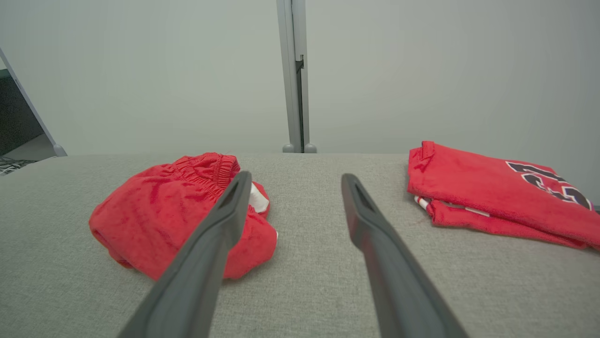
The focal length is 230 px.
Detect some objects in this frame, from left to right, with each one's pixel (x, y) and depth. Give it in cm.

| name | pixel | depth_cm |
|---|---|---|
| folded red cloth garment | [143, 225] | 19.1 |
| folded red cloth garment | [456, 188] | 27.0 |

